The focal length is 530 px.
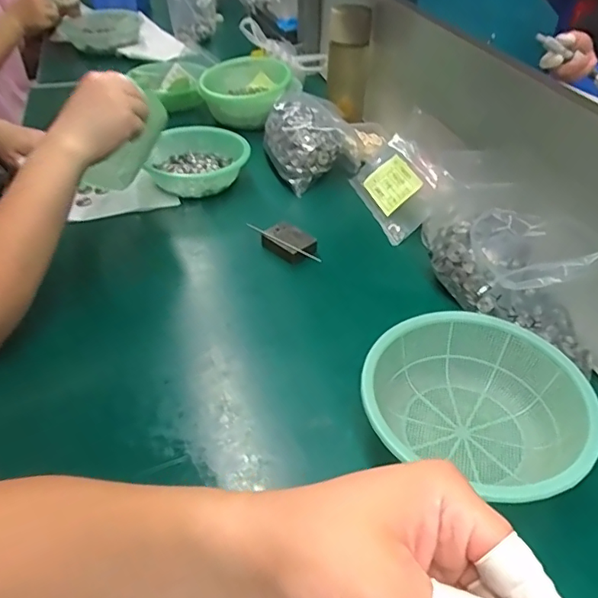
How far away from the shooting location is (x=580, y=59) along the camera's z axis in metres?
0.954

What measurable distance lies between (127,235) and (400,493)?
1.918 ft

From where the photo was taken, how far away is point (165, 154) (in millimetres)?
850

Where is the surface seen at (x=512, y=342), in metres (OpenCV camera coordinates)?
(0.204, 0.041, 0.507)

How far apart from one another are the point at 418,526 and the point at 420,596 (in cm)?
2.6

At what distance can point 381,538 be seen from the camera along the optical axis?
204 millimetres

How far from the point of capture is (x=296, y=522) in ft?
0.708

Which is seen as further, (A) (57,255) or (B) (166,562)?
(A) (57,255)

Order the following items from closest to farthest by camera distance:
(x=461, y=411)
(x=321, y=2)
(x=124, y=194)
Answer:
(x=461, y=411) < (x=124, y=194) < (x=321, y=2)

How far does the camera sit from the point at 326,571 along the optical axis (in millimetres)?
196

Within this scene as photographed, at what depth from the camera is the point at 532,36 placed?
0.987 metres

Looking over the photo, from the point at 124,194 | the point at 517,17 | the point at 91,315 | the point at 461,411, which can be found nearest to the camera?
the point at 461,411

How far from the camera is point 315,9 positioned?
1.160 metres

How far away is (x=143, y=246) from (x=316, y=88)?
27.57 inches

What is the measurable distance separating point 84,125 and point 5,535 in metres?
0.424

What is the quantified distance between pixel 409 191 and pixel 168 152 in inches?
15.32

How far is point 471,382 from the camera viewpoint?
1.725 ft

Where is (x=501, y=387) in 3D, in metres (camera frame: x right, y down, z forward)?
(0.196, 0.085, 0.516)

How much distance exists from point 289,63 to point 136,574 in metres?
1.019

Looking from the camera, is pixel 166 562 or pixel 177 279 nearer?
pixel 166 562

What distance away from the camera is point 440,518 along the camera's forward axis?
0.689 ft

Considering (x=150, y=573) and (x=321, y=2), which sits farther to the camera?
(x=321, y=2)

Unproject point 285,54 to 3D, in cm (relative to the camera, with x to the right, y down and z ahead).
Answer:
(-2.7, -49.3, 107.3)
